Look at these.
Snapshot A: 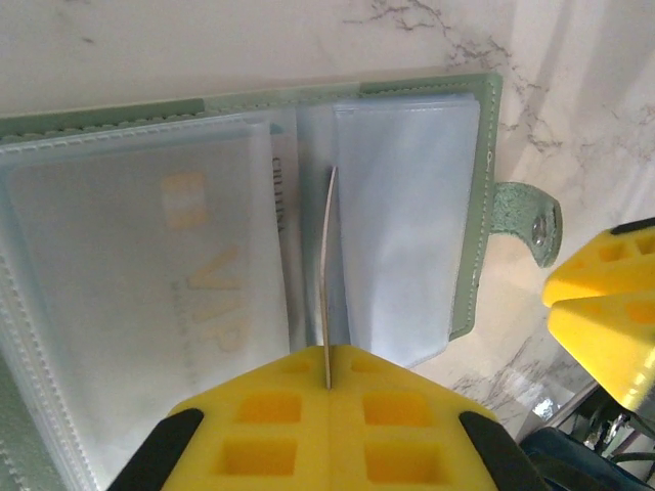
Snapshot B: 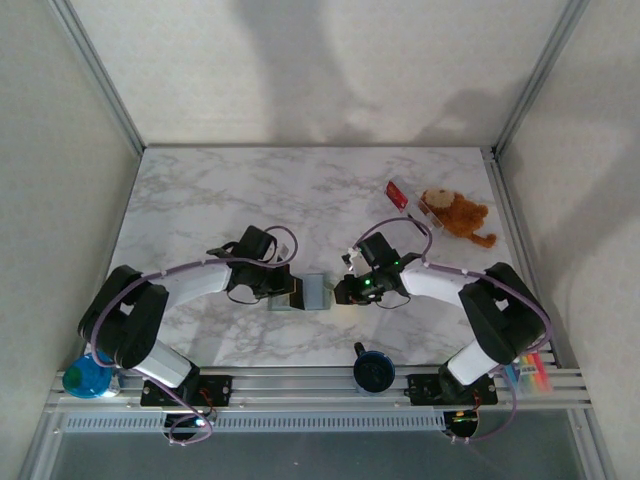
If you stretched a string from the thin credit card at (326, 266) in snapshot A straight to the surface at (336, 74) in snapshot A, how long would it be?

Approx. 5.1 cm.

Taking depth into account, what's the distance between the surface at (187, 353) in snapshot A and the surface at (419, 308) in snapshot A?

Approx. 8.0 cm.

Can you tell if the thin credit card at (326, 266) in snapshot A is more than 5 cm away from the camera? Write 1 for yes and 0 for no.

1

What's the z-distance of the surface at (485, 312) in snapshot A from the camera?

Approx. 18.8 cm.

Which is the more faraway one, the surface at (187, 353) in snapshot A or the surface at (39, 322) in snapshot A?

The surface at (187, 353) in snapshot A.

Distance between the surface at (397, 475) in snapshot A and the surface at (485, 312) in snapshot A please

Approx. 14.3 cm.

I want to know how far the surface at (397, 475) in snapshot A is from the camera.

Approx. 6.0 cm.

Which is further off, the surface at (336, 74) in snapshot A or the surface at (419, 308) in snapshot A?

The surface at (419, 308) in snapshot A.

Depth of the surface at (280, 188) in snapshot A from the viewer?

Approx. 10.2 cm.

